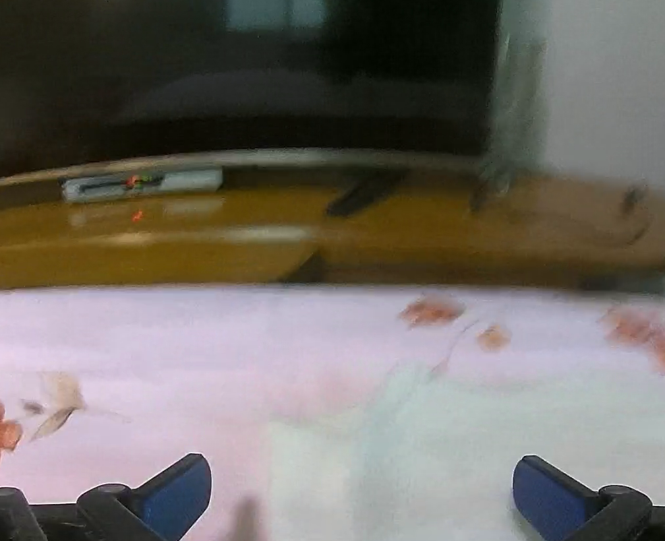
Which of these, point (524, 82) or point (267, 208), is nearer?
point (267, 208)

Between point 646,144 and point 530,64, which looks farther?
point 646,144

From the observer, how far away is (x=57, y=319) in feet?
0.93

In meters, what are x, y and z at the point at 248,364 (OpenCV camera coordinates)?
(-0.043, 0.047, 0.247)

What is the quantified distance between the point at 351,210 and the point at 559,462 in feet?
1.77

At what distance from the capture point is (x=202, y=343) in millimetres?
264

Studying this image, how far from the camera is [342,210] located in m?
0.69

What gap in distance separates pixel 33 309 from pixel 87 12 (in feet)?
1.87

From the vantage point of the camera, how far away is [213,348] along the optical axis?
0.26m

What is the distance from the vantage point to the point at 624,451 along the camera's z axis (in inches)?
7.40

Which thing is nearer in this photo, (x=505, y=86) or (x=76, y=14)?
(x=76, y=14)

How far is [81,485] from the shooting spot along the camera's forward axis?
17.1 centimetres

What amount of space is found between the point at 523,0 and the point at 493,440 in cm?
94.3

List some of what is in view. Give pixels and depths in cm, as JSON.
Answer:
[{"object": "garment", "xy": [495, 447], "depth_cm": 19.5}]

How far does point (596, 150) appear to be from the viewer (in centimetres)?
96.3

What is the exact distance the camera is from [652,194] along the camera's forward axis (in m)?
0.91

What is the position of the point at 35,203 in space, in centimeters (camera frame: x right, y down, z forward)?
(-54.6, -14.1, 79.1)

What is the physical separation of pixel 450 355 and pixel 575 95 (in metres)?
0.90
